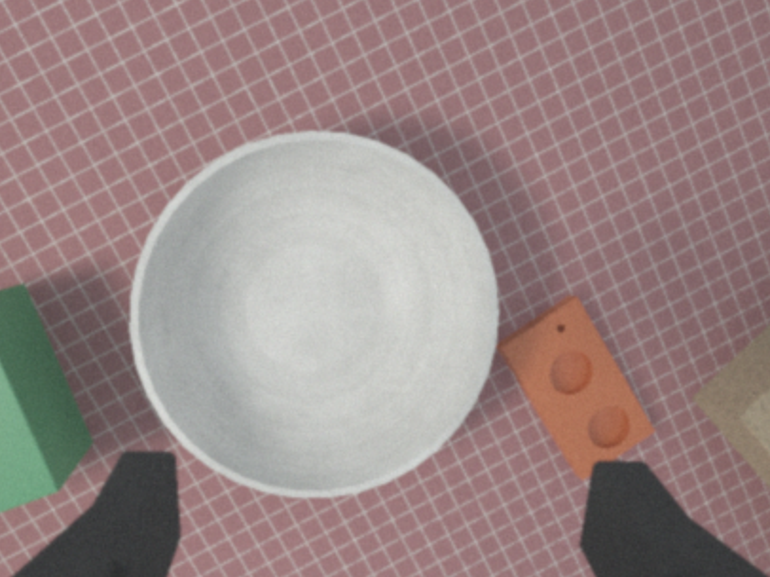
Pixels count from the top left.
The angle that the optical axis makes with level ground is 78 deg.
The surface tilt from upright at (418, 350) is 46 deg.
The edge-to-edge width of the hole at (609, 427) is 2.1 cm.
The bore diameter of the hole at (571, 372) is 2.1 cm.
